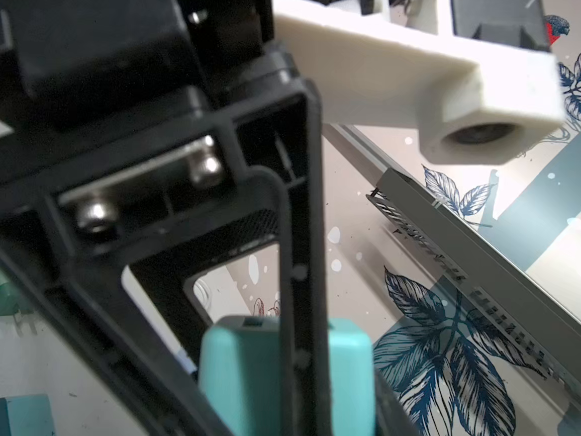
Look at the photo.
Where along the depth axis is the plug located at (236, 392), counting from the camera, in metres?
~0.08 metres
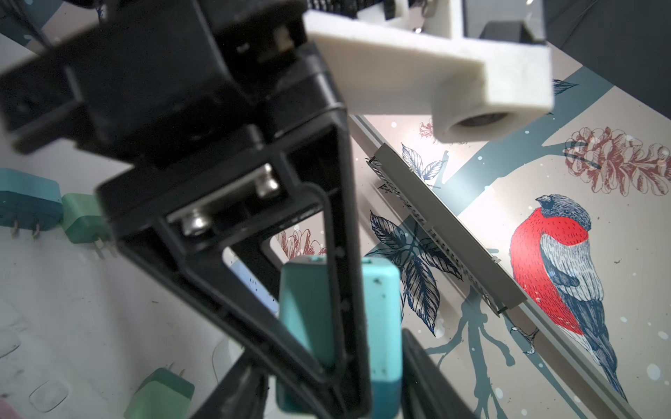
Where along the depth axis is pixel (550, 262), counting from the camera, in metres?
~0.56 metres
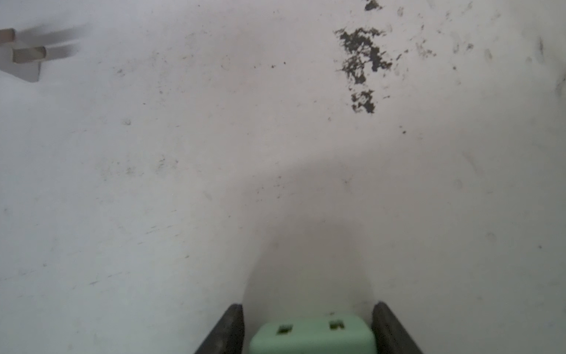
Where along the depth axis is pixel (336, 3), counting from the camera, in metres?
~0.13 metres
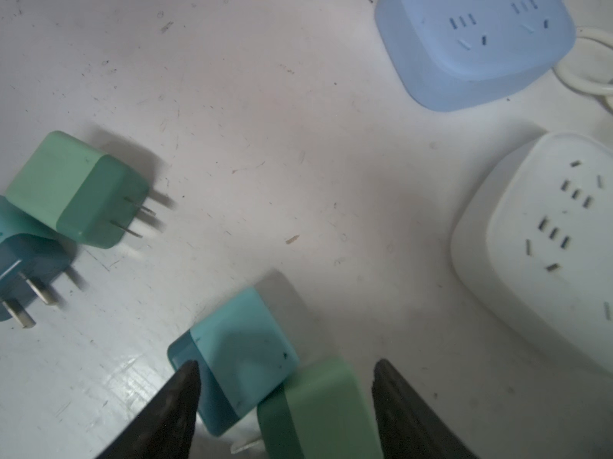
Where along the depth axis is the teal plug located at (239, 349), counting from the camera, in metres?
~0.11 metres
